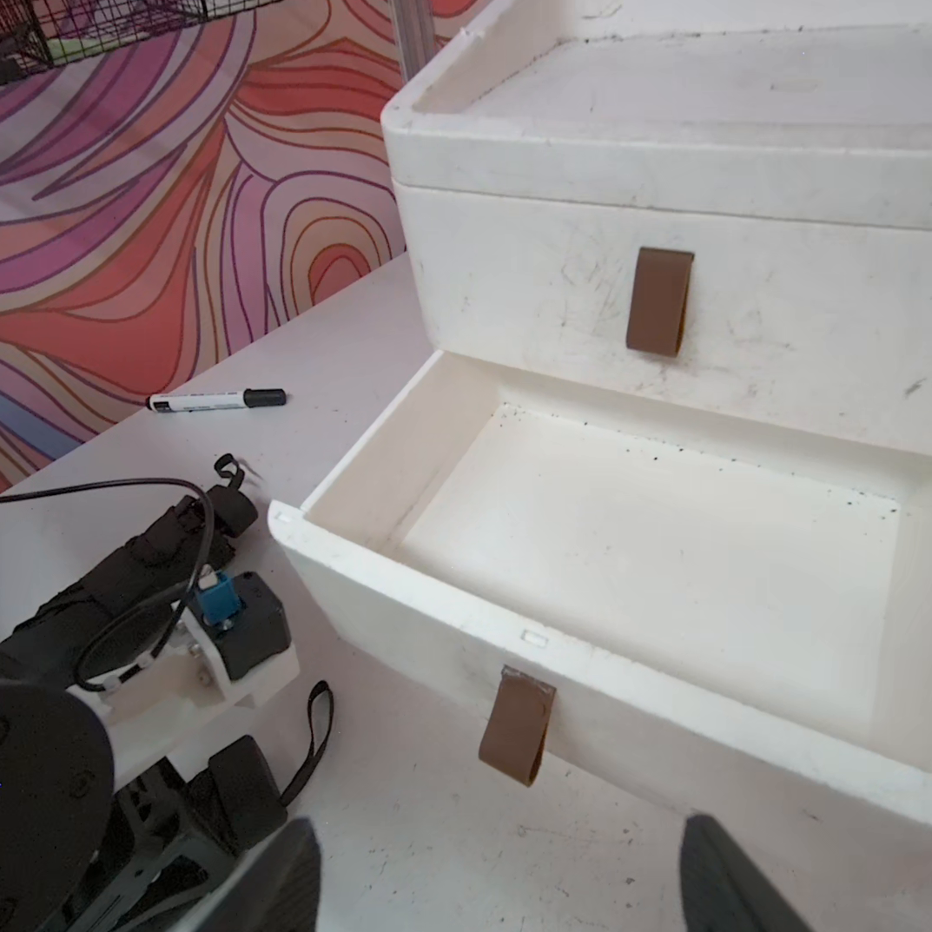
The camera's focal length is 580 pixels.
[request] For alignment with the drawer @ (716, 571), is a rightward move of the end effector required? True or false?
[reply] true
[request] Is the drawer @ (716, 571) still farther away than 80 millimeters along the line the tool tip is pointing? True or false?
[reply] true
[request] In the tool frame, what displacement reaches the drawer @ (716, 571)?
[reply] right by 100 millimeters; down by 61 millimeters; forward by 180 millimeters
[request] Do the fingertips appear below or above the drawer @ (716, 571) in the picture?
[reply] below
